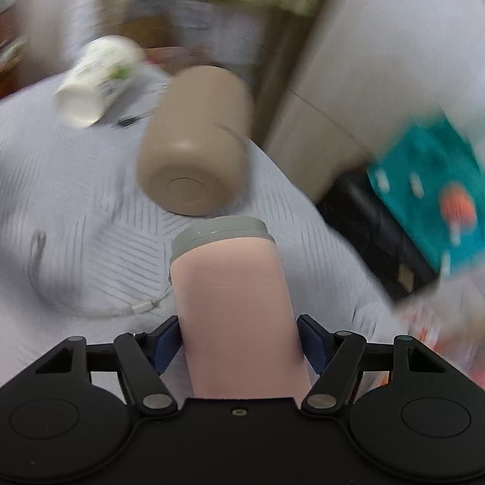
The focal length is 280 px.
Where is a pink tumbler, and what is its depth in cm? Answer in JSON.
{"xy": [242, 344], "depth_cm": 10.9}
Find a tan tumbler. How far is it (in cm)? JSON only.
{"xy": [192, 164], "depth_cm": 15.2}
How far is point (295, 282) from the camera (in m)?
0.205
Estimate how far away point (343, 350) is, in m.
0.081
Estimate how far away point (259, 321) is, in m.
0.112
